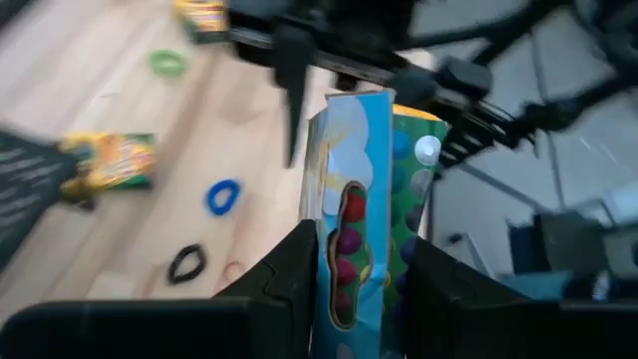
Measured from the camera, the crayon box at x=356, y=171 is 7.5 cm away.
The distance of pixel x=375, y=213 from the crayon box at x=356, y=171 is about 1.1 cm.
Pixel x=542, y=55 appears at a camera distance of 315.0 cm.
Of pixel x=444, y=272 and pixel x=529, y=21, the one farther from the camera is pixel x=529, y=21.
